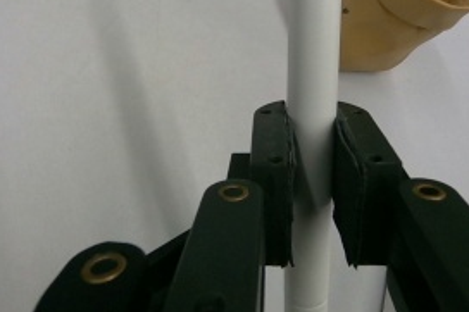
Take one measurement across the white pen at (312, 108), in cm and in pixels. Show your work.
Actual size ≈ 1.3 cm
Opposite edges: (286, 108), (336, 108)
Size in pixels = 336 - 286 = 50 px
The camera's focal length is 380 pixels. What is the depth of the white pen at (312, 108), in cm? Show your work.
Depth = focal length × actual size / size in pixels = 380 × 1.3 / 50 = 9.9 cm
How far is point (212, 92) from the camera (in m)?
0.191
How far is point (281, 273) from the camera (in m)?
0.171
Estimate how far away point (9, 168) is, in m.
0.139
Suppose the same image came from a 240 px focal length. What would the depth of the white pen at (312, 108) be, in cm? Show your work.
Depth = focal length × actual size / size in pixels = 240 × 1.3 / 50 = 6.2 cm
